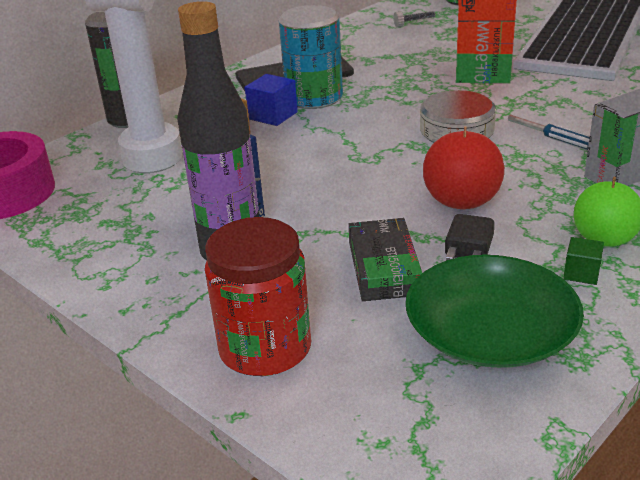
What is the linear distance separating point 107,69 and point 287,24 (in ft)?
0.718

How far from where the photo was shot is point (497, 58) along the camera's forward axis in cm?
103.7

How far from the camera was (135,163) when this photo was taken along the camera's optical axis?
35.48 inches

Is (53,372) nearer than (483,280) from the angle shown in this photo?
No

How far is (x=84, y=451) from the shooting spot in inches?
51.53

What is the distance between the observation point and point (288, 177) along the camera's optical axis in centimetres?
88.4

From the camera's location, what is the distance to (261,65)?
3.788 ft

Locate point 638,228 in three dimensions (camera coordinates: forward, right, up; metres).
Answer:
(0.721, 0.281, 0.010)

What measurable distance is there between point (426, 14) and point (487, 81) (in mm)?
243

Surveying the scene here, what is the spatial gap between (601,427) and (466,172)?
27.8cm

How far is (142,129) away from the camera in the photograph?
892mm

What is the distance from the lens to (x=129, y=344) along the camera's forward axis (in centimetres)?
67.0

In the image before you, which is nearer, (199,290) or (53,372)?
(199,290)

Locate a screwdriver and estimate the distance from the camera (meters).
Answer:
[556, 132], 0.910 meters

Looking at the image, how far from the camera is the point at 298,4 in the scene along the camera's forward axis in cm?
131.4

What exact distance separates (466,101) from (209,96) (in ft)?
1.219

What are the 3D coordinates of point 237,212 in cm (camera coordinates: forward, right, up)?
(72.8, -7.3, 2.4)

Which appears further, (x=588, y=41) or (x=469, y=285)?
(x=588, y=41)

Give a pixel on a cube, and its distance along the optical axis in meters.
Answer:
[271, 99], 0.972 meters
